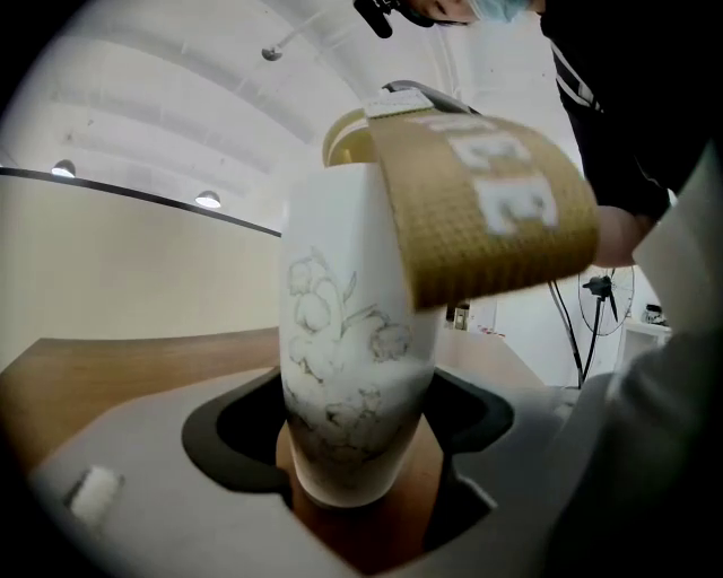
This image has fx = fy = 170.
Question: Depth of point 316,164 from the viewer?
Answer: 271.6 cm

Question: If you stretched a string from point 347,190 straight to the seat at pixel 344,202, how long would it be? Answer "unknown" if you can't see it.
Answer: unknown

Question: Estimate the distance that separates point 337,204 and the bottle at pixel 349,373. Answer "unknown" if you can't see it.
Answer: 6.7 cm

